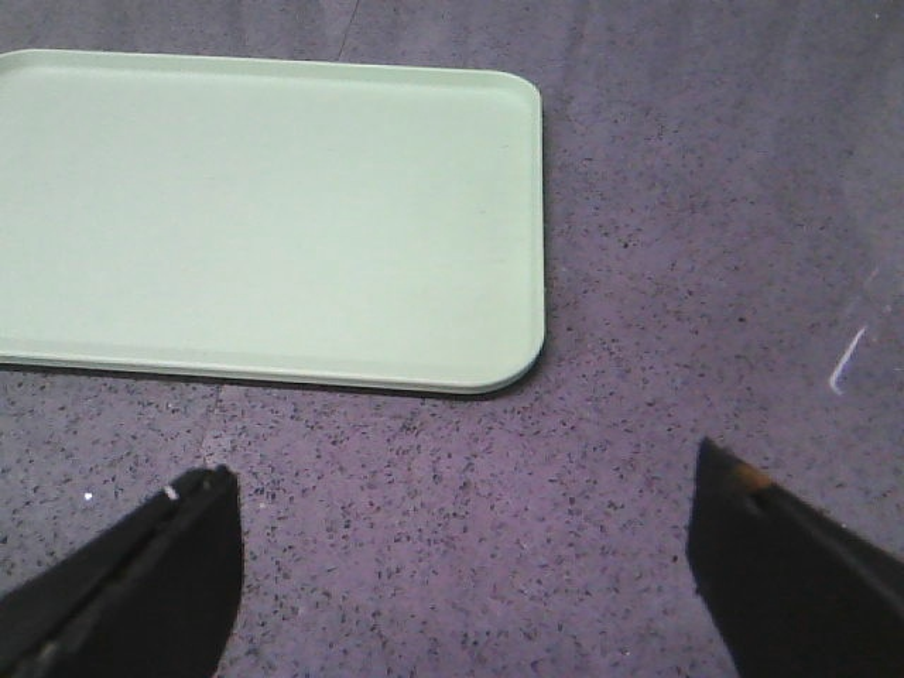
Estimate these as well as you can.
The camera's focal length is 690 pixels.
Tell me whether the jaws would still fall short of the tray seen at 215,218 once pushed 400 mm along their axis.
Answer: no
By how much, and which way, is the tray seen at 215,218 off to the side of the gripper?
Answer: Roughly 13.1 cm left for the tray seen at 215,218.
